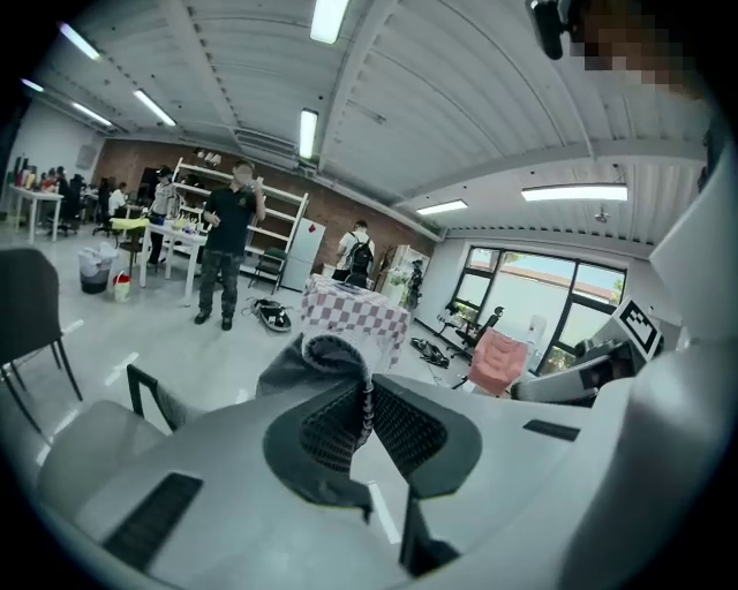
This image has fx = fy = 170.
Input: In terms of distance to the camera, which is greater: point (x=309, y=145) or point (x=295, y=158)? Return JSON.
Output: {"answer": "point (x=295, y=158)"}
Input: depth from camera for point (x=288, y=300)
In feet, please. A rough figure will do. Return JSON.
Output: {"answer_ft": 10}
Input: Is point (x=363, y=317) less than 3 feet out from the lens? Return JSON.
Output: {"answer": false}
